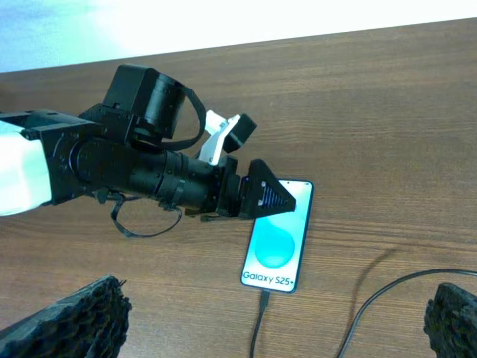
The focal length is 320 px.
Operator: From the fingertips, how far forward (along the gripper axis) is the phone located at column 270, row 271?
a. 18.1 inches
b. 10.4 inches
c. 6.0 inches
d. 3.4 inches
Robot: b
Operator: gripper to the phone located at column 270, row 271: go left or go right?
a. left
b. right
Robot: a
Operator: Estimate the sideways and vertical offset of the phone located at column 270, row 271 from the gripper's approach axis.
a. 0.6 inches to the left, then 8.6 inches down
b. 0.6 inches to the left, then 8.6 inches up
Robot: a
